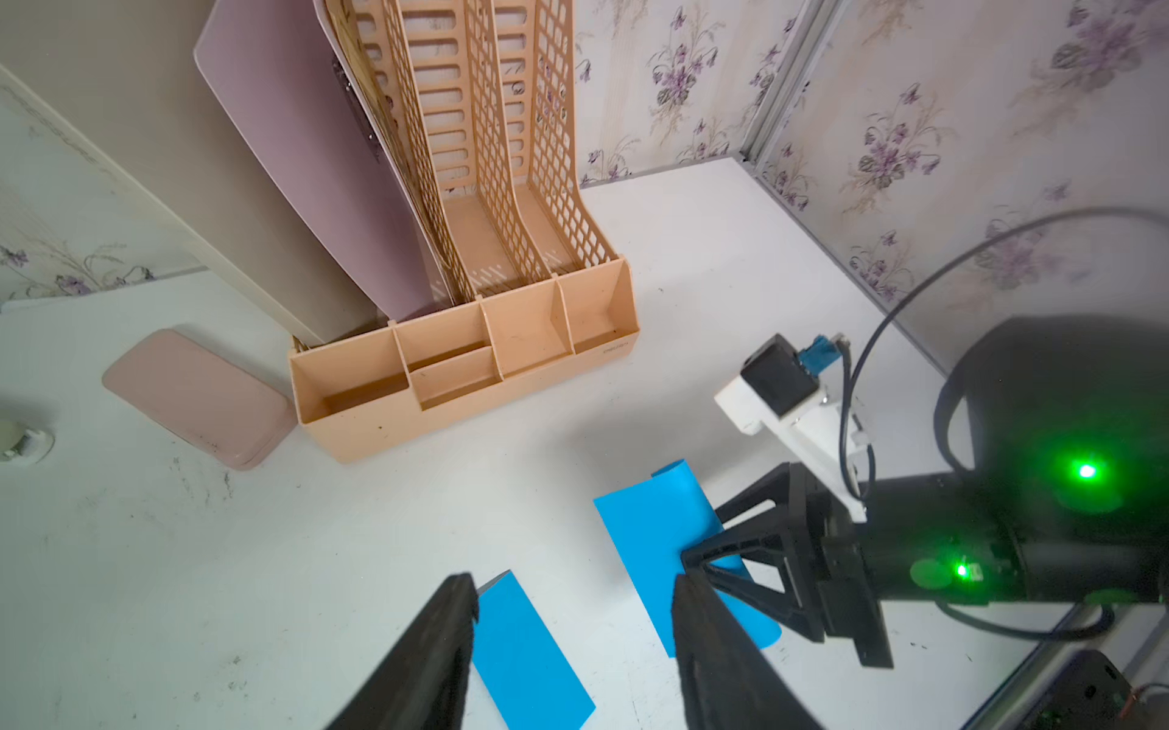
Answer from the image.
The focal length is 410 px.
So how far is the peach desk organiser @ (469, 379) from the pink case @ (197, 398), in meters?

Somewhere around 0.241 m.

